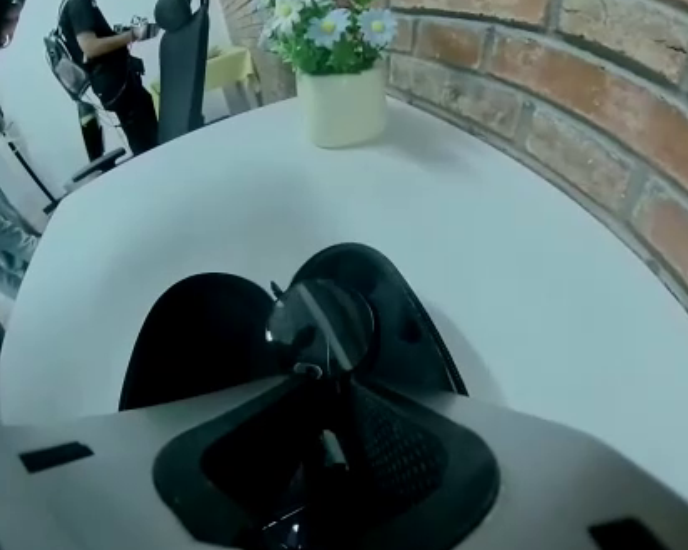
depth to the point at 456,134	0.275m
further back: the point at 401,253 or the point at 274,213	The point at 274,213
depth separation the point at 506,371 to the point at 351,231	0.065m
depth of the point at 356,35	0.162m
